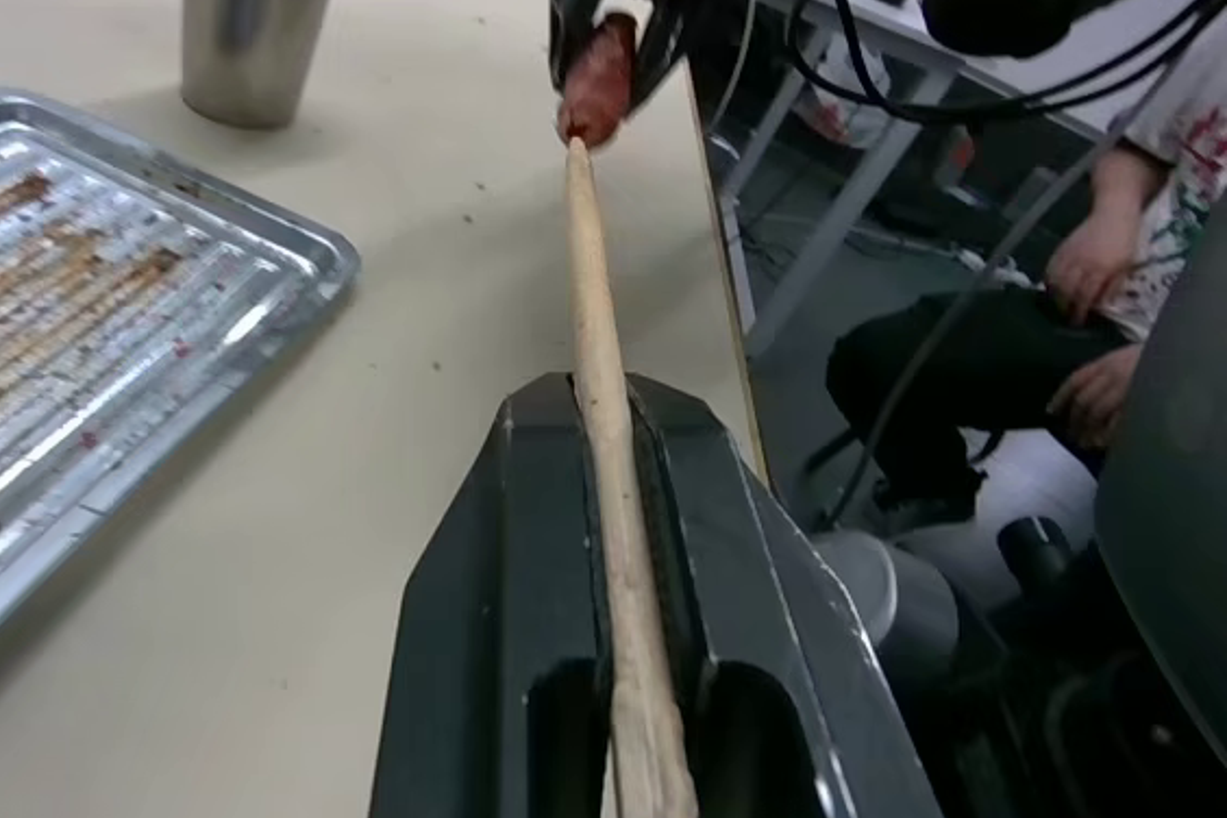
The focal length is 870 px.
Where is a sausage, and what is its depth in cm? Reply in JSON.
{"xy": [597, 103], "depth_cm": 24.4}
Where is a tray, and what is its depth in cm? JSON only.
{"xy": [59, 296], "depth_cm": 22.8}
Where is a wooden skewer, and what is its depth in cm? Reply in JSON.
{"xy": [658, 814], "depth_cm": 5.8}
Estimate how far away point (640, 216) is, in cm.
39.8
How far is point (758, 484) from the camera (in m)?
0.072
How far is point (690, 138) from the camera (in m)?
0.492
